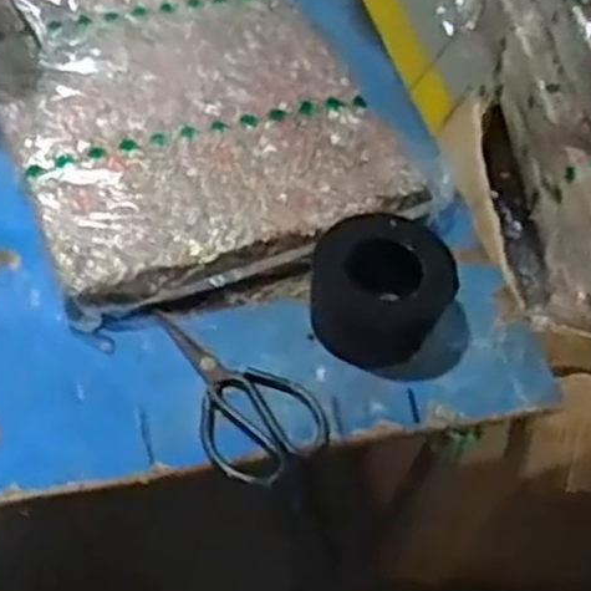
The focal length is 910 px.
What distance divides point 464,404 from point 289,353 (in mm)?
155

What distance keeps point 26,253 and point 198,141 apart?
0.638 ft

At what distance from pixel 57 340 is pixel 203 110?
282mm

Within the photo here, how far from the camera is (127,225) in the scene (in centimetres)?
78.7

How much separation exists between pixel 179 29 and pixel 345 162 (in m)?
0.25

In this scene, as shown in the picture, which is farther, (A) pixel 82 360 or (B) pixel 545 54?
(B) pixel 545 54

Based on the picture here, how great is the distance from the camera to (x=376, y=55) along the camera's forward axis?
1083mm

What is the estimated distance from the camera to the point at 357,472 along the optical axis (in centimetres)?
132.5

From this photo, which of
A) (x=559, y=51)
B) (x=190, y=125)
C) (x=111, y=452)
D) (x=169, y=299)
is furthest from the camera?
(x=559, y=51)

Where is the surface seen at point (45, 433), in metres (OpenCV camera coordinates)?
(-0.200, 0.110, 0.706)

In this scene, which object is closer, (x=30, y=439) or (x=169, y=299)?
(x=30, y=439)

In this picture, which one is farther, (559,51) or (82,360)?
(559,51)

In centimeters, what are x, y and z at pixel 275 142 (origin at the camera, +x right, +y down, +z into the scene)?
(-2.0, -14.5, 88.0)

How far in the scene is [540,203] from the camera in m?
0.97

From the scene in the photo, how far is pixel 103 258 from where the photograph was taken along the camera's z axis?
0.76m

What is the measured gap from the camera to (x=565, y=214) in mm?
916

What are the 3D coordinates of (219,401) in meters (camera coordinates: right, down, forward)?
(-0.063, 0.087, 0.742)

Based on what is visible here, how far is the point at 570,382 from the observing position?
0.94 metres

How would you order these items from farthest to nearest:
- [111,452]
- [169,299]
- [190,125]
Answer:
[190,125], [169,299], [111,452]

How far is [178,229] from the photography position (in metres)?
0.79

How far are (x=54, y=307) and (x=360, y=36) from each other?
536 mm

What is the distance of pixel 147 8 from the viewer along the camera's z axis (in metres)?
1.00

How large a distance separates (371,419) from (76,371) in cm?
25.0
